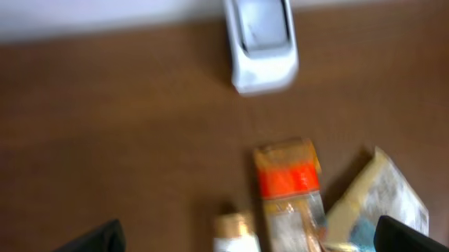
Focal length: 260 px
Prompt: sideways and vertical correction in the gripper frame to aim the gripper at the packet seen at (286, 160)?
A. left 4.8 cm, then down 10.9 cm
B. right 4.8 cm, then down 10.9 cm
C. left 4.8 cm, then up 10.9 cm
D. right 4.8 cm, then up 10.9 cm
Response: B

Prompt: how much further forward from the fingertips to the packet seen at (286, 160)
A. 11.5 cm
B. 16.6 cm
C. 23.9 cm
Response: C

